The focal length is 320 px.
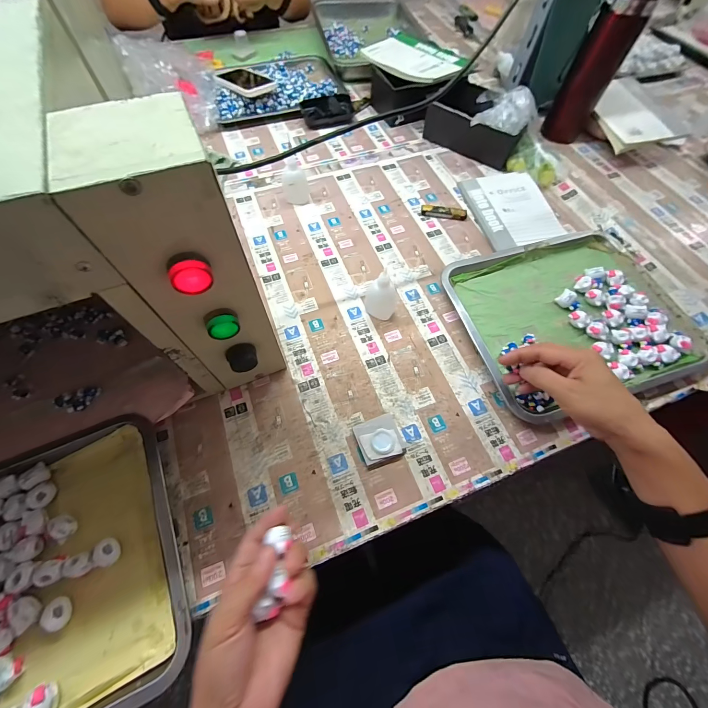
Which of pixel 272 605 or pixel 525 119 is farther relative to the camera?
pixel 525 119

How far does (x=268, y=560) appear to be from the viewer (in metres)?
0.255

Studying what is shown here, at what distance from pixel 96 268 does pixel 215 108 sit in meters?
0.631

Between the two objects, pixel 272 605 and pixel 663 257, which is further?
pixel 663 257

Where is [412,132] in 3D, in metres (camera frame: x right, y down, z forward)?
(0.122, -0.465, 0.668)

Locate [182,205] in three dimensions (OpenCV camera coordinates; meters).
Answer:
(-0.105, -0.090, 0.194)

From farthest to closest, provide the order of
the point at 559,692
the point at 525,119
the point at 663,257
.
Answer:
the point at 525,119
the point at 663,257
the point at 559,692

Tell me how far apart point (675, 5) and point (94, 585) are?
1.760 metres

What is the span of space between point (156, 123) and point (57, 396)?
359 millimetres

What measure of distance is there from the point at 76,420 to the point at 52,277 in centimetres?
25.7

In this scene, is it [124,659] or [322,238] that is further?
[322,238]

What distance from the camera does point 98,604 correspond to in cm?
31.7

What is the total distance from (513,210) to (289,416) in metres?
0.519

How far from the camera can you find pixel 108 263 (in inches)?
8.09

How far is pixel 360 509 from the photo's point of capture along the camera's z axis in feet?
1.153

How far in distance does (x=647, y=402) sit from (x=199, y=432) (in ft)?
1.864

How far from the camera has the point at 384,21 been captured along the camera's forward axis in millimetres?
859

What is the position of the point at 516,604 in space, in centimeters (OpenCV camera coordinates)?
(20.7, 31.9, 40.5)

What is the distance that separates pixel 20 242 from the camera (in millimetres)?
172

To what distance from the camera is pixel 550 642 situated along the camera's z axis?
1.243 feet

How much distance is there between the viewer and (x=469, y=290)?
1.617 ft

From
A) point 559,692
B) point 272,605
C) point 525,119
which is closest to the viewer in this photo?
point 272,605

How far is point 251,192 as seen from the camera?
0.576 m
